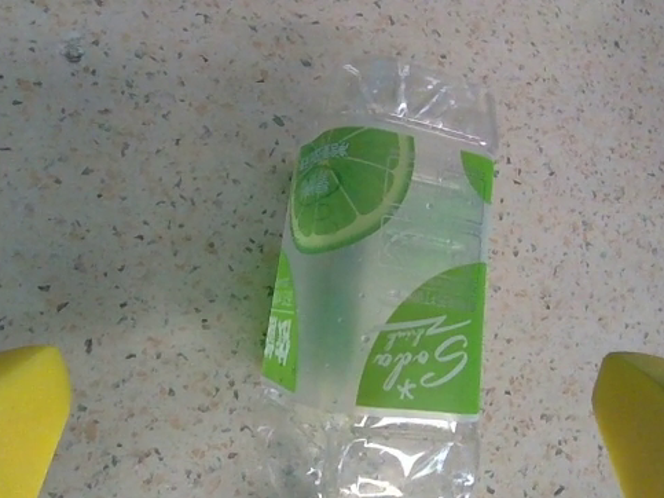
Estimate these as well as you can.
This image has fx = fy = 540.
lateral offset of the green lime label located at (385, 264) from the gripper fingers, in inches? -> right: 0.6 in
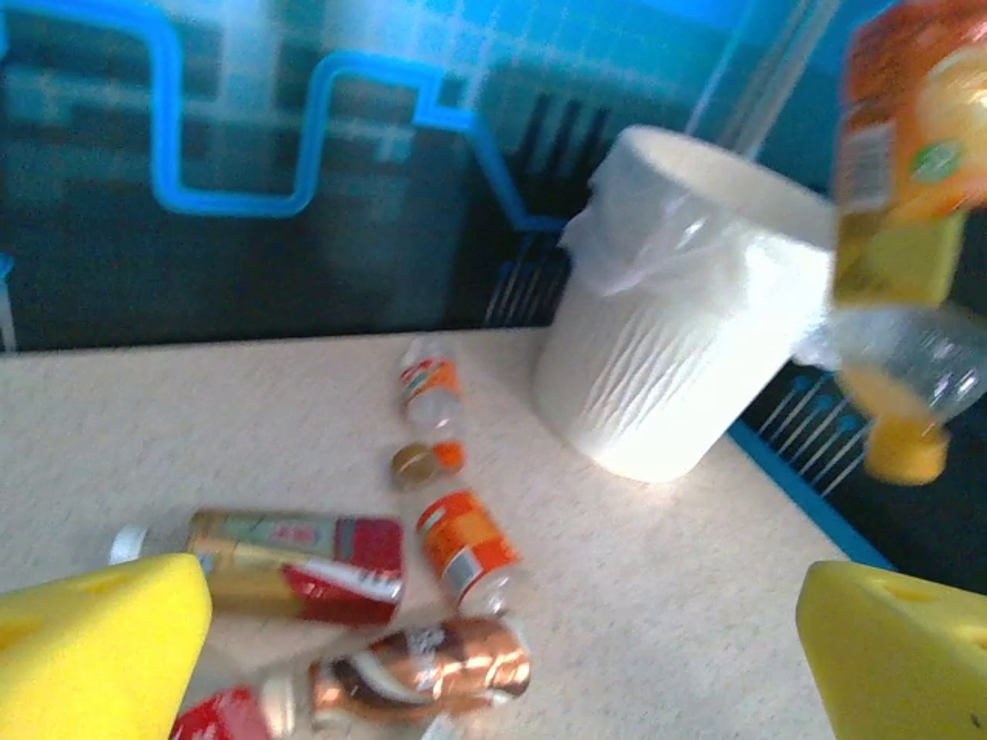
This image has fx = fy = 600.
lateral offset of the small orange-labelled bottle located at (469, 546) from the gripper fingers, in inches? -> left: 0.9 in
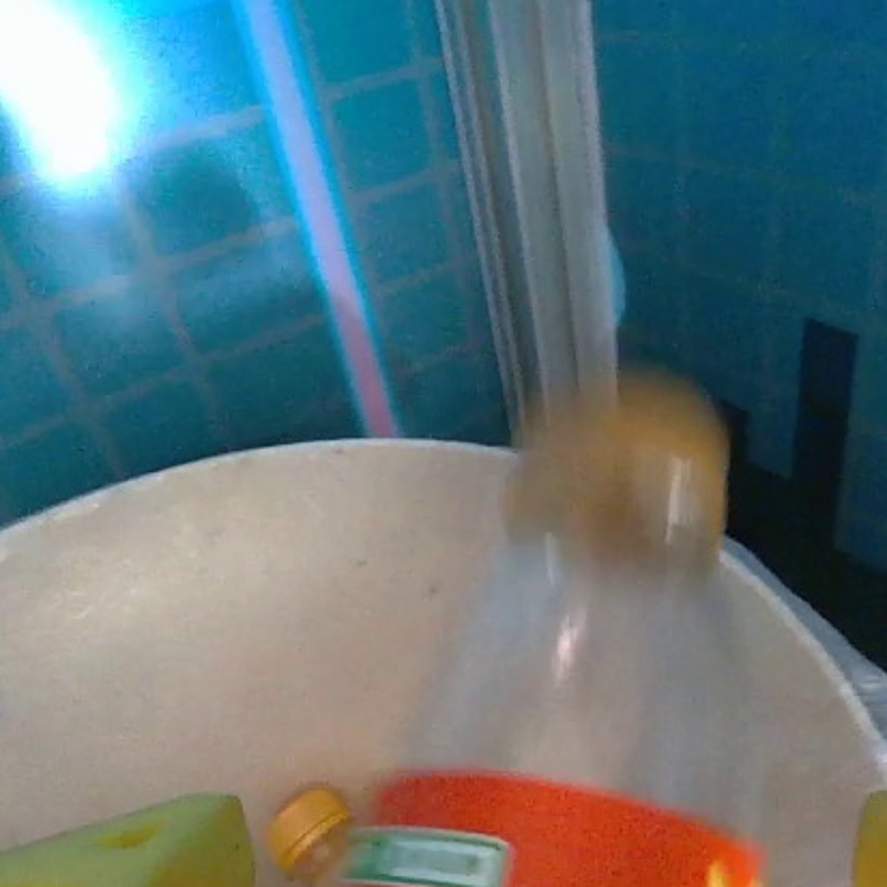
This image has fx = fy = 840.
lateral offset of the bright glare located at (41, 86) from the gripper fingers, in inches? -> left: 5.4 in
